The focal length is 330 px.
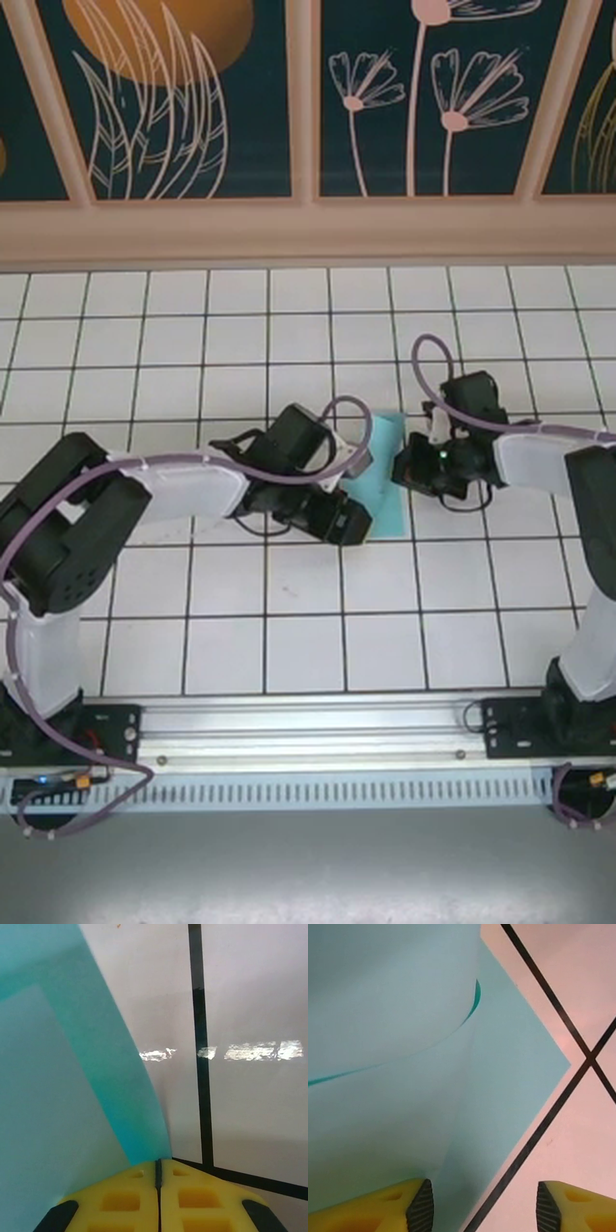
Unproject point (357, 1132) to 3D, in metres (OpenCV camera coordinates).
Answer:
(-0.028, 0.015, 0.088)

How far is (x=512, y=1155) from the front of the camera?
0.376 ft

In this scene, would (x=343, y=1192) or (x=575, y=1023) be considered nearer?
(x=343, y=1192)

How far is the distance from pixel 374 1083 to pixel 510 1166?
0.183 feet

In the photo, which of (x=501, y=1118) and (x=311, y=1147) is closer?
(x=311, y=1147)

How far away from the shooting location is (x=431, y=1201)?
0.095m

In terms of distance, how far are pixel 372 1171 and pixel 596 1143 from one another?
94 millimetres

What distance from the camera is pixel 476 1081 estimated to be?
108mm

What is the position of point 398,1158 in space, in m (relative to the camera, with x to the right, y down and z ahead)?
(-0.018, 0.023, 0.094)

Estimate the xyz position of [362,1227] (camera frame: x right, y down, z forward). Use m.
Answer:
(-0.022, 0.032, 0.072)

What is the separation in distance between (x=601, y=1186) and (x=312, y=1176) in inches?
4.50

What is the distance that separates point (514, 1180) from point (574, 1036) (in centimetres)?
6.2

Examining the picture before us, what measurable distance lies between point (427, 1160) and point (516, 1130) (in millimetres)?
35

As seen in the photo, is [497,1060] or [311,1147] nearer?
[311,1147]

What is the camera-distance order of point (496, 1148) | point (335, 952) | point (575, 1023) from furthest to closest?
point (575, 1023), point (496, 1148), point (335, 952)

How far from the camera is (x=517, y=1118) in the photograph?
116mm

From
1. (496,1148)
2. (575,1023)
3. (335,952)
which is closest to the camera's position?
(335,952)

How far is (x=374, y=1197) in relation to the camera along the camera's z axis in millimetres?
79

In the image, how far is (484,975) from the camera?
11.0cm

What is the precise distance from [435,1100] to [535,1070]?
0.042 meters

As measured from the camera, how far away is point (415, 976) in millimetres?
91

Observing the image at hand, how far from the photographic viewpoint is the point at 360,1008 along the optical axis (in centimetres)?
8.5

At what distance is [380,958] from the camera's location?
0.084 metres
